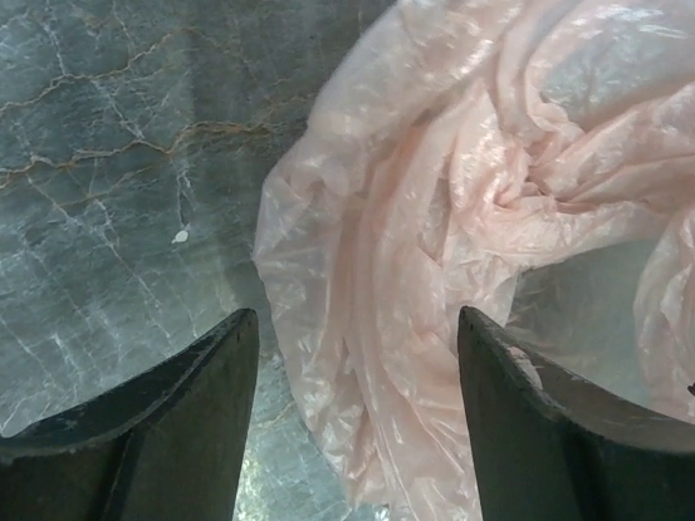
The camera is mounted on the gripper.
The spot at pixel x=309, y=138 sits 15.7 cm from the camera.
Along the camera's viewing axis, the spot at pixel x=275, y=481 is 21.6 cm out.
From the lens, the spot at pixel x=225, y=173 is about 16.5 cm away.
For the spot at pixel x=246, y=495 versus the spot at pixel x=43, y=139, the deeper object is the spot at pixel x=246, y=495.
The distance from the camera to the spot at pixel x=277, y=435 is 20.8 cm.
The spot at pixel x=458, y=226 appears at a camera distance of 18.2 cm.
